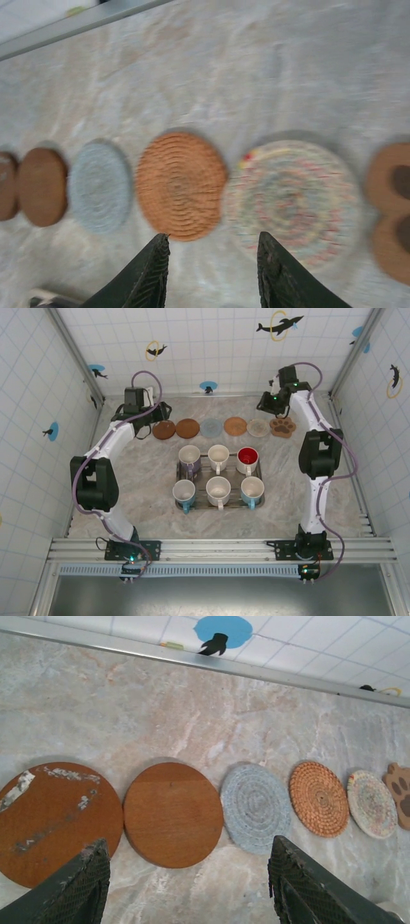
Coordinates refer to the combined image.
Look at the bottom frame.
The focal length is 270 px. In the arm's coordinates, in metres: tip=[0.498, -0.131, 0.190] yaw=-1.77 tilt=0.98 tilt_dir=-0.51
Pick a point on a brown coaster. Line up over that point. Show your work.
Brown coaster: at (173, 813)
Going straight down, the gripper lands at: (105, 870)
Offset right in the image ≈ 0.060 m
Offset up in the image ≈ 0.055 m
Image right, in the arm's axes = (cos(yaw), sin(yaw)) = (cos(-1.77), sin(-1.77)) = (-0.198, -0.980)
Image up, in the arm's axes = (-sin(yaw), cos(yaw)) = (0.980, -0.198)
Move = offset right × image right + offset up × image up = 0.060 × (-0.198, -0.980) + 0.055 × (0.980, -0.198) = (0.042, -0.070) m
Goal = tip + move = (0.498, -0.131) + (0.042, -0.070) = (0.540, -0.201) m
Length of the move = √(0.042² + (-0.070)²) = 0.082 m
Lined up before moving (within 0.02 m)? 0.082 ≥ 0.02, so no
